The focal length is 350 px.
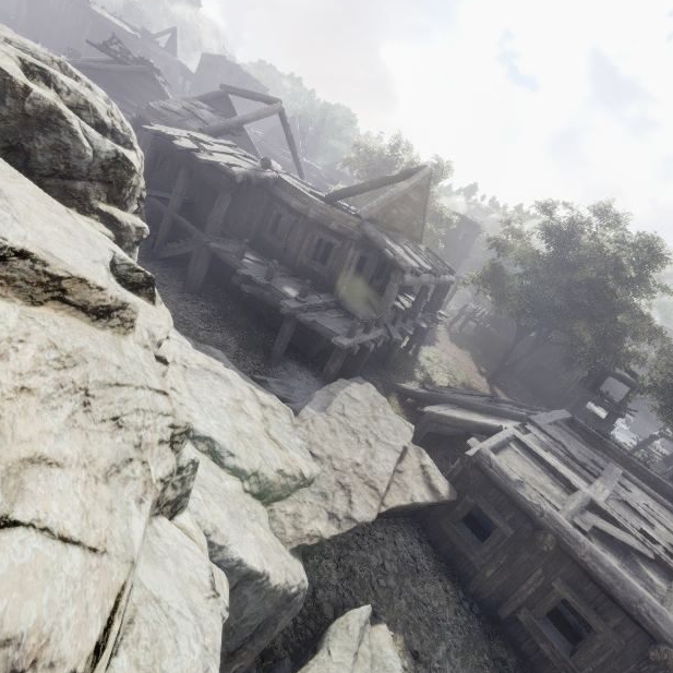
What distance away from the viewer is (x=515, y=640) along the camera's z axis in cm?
791

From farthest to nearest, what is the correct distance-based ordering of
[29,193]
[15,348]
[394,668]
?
[394,668], [29,193], [15,348]

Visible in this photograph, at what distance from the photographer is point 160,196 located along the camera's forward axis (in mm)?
15068

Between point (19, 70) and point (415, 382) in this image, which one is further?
point (415, 382)

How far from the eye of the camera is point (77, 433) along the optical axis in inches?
73.6

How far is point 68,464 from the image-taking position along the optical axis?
1.65 metres

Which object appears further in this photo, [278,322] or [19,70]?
[278,322]

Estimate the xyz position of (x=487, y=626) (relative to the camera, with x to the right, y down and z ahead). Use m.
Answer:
(3.44, 6.63, 8.03)

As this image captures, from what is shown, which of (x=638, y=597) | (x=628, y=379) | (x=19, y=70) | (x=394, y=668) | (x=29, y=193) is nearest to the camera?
(x=29, y=193)

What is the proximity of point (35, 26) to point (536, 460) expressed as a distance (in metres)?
57.7

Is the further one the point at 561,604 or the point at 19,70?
the point at 561,604

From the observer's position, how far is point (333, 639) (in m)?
5.75

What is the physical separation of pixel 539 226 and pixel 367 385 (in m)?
18.2

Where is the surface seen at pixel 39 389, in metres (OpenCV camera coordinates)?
(-1.53, 0.27, 1.78)

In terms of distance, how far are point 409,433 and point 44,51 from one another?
11.9 meters

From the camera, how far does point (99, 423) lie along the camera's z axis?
2.04 metres

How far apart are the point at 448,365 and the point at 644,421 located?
4721cm

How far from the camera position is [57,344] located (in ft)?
6.66

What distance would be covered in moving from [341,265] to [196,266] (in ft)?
18.7

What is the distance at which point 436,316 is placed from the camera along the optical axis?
2098cm

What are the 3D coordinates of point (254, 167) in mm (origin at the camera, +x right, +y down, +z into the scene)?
(-3235, -6696, 13765)

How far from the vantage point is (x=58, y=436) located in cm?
172

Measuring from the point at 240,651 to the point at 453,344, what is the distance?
90.0 ft
